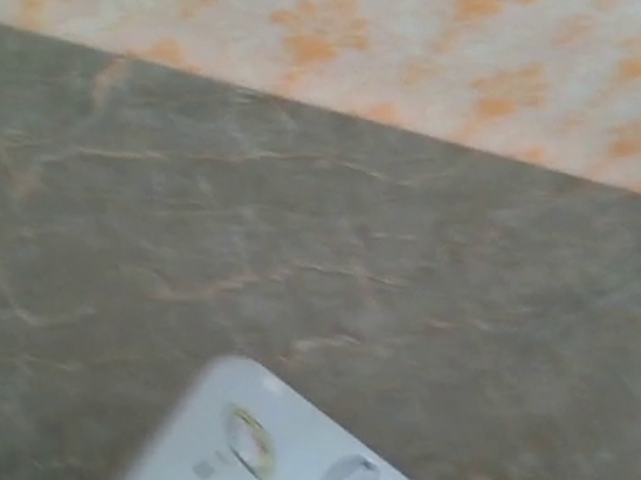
what is distance of the spot at pixel 514,175 to the camera
(Unit: inches)

19.2 inches.

What distance is the spot at pixel 67,224 from the camera at? (Unit: inches)

11.3 inches.

So how far away from us is the spot at pixel 257,201 in this picture? (Unit: inches)

13.7 inches.

Which has the larger distance to the camera, the spot at pixel 460,472 or the spot at pixel 545,123?

The spot at pixel 545,123.

i need the depth for the spot at pixel 444,472
(Unit: inches)

12.8 inches.

